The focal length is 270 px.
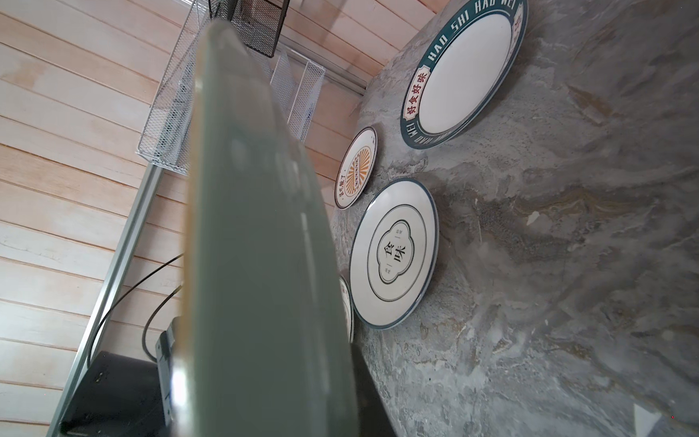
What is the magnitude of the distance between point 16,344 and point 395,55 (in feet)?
3.249

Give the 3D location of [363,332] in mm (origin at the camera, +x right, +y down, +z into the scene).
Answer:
(19, 161, 418)

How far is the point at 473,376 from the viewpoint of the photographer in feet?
0.304

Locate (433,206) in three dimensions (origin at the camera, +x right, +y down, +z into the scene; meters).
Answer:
(0.096, -0.014, 0.326)

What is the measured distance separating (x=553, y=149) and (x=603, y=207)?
64 mm

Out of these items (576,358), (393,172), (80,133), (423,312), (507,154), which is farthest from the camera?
(80,133)

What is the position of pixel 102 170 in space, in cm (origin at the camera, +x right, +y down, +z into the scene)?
(-55.4, -10.2, 53.8)

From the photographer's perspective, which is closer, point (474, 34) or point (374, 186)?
point (474, 34)

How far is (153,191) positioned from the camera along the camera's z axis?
55.7cm

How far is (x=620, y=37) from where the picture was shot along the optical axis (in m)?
0.229

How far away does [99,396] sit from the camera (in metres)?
0.201

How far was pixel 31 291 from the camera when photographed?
0.491 meters

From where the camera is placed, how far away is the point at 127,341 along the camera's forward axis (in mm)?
563

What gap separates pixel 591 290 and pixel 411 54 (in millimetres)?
491

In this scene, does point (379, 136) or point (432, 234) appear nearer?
point (432, 234)

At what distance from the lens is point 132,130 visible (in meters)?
0.561

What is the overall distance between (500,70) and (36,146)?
2.775 ft

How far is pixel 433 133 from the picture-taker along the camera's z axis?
0.391 meters

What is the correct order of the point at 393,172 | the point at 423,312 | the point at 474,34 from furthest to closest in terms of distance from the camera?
the point at 393,172 → the point at 474,34 → the point at 423,312

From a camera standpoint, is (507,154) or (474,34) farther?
(474,34)

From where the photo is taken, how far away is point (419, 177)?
40.8 centimetres

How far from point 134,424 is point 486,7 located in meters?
0.478

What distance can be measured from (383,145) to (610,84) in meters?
0.345
